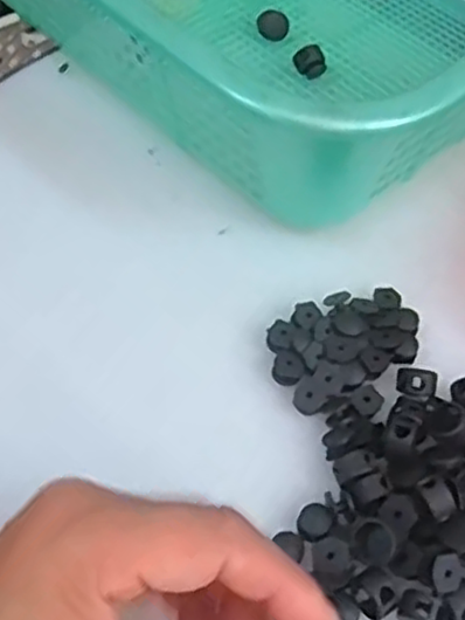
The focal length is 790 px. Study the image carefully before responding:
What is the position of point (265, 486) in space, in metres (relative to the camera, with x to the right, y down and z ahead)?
(0.014, 0.070, 0.318)

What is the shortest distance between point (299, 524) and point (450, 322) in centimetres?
12.2

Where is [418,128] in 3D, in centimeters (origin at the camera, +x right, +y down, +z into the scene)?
(8.3, -8.1, 34.5)

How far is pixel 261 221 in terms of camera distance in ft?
1.266

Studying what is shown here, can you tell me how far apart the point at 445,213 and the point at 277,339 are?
0.390 feet

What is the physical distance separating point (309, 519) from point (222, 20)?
30.7 centimetres

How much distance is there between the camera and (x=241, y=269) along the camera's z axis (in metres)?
0.375

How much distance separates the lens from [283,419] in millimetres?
332

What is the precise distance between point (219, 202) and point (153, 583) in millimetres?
226

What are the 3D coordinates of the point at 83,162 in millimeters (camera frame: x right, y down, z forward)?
(-76, -76, 413)

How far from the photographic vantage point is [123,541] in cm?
20.5

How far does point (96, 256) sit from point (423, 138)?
16.6 cm

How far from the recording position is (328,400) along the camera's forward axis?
0.331 metres

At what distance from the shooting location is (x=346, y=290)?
36.2 cm

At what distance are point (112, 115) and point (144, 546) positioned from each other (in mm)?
280

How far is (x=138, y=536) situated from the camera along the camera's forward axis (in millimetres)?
207

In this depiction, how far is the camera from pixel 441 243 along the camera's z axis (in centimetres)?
38.5

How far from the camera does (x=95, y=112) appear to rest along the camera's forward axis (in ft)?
1.417
